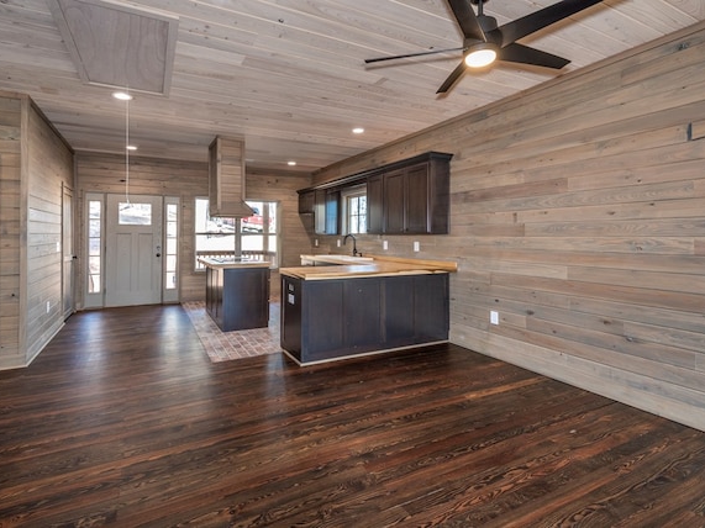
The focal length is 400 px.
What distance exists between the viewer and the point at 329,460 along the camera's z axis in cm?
225

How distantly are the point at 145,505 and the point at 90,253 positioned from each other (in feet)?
20.4

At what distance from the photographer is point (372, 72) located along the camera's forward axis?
3.34 meters

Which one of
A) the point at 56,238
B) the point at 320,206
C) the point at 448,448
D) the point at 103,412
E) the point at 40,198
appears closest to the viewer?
the point at 448,448

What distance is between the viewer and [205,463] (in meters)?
2.25

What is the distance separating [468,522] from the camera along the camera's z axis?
1.76m

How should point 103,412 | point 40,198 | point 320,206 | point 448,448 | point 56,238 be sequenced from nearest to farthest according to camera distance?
point 448,448
point 103,412
point 40,198
point 56,238
point 320,206

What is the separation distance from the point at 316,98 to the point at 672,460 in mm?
3926

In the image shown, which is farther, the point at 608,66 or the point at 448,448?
the point at 608,66

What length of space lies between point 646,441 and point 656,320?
0.85 metres

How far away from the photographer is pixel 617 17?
8.11 feet

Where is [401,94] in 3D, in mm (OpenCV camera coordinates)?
(478, -1624, 3848)

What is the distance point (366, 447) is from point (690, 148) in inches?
112

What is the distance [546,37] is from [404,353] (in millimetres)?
3050

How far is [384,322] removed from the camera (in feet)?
14.1

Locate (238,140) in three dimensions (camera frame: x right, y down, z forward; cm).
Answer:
(-155, -170, 560)

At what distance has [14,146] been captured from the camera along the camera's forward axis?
3859 mm

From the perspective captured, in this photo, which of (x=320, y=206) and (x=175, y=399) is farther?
(x=320, y=206)

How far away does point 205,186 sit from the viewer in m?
7.65

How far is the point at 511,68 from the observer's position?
324cm

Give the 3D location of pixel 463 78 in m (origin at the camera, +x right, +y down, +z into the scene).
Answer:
(0.96, -1.60, 3.44)

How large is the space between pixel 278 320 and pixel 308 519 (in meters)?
4.20

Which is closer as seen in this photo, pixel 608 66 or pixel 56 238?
pixel 608 66
